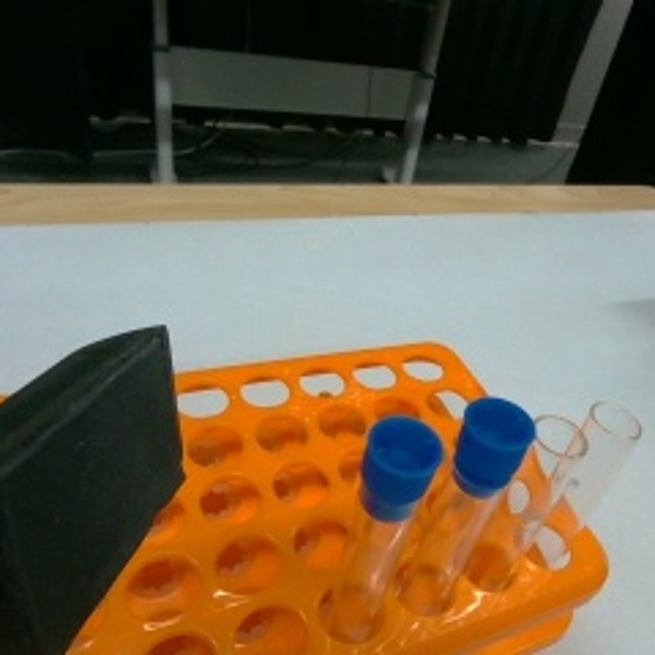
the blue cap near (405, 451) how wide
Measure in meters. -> about 0.013 m
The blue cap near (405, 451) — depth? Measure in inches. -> about 4.9 in
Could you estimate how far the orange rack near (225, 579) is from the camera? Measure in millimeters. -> about 167 mm
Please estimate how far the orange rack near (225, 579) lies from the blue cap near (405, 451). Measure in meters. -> about 0.081 m
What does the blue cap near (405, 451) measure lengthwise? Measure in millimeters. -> about 22 mm
